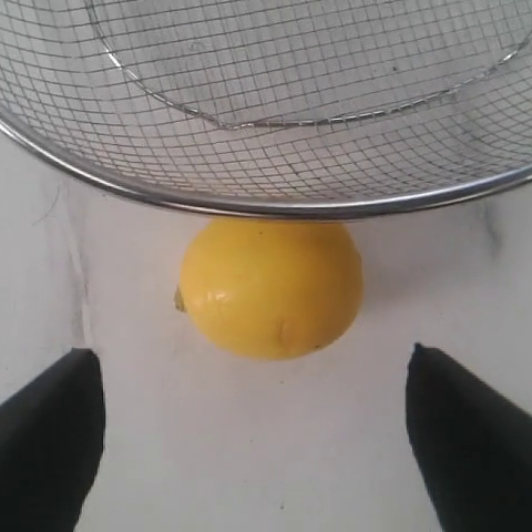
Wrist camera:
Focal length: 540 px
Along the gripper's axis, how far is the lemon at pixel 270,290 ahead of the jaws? 5.4 centimetres along the approach axis.
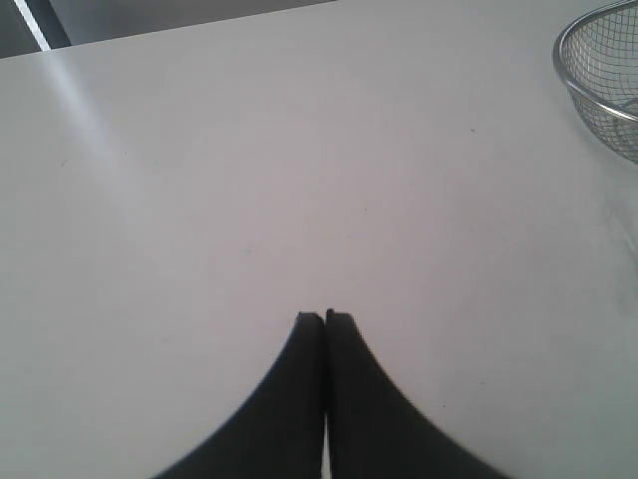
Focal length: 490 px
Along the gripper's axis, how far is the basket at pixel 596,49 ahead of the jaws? 30.6 centimetres along the approach axis.
